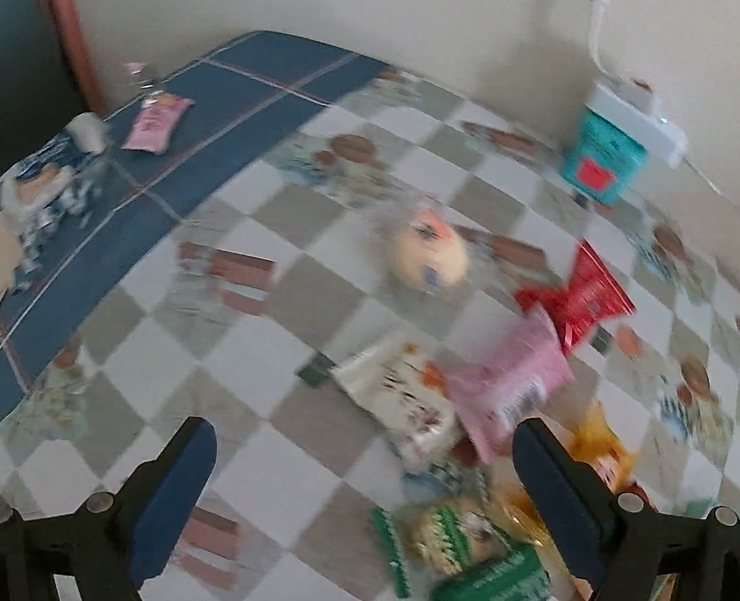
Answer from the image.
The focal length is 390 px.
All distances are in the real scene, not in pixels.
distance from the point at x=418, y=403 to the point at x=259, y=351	4.7 inches
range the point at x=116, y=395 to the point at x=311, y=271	7.3 inches
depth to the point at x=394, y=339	10.6 inches
